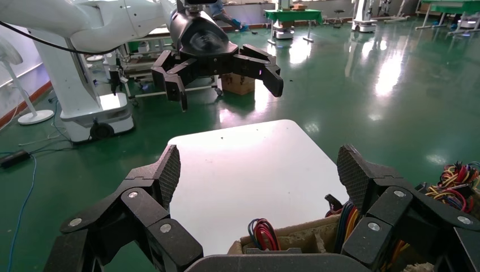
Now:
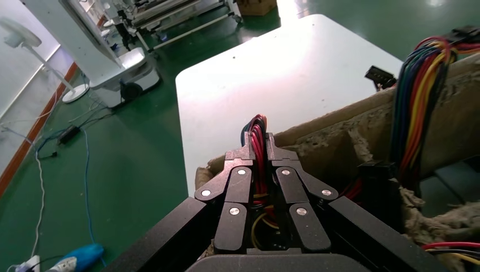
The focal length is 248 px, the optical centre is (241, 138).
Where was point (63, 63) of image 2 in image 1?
[33, 83]
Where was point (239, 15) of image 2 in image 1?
[220, 89]
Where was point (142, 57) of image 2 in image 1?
[125, 104]
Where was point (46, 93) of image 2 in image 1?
[2, 109]
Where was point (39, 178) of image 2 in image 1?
out of view
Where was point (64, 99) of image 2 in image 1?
[20, 120]
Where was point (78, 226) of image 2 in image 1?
out of view
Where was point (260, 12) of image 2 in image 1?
[239, 91]
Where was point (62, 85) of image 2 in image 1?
[23, 105]
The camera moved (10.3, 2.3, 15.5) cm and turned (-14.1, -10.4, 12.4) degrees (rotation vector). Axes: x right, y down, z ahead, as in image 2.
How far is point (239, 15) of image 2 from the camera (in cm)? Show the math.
In image 1: (220, 89)
Lens distortion: small
Corrected for the turn = (220, 89) rotated by (14.1, 10.4, -12.4) degrees = (247, 23)
Disparity in x = 247 - 239 = 8 px, too small to triangulate
Estimated depth ≈ 277.3 cm
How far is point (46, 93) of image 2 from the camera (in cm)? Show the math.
In image 1: (2, 109)
Lens distortion: small
Corrected for the turn = (2, 109) rotated by (14.1, 10.4, -12.4) degrees = (64, 97)
Disparity in x = 64 - 46 = 18 px
Pixels from centre = 64 - 241 = -177 px
Depth = (focal length * move right - pixels from centre * move ahead) / disparity = (248 * 10.3 - (-177) * 15.5) / 18 = (2554.4 - (-2743.5)) / 18 = 5297.9 / 18 = 294.3 cm
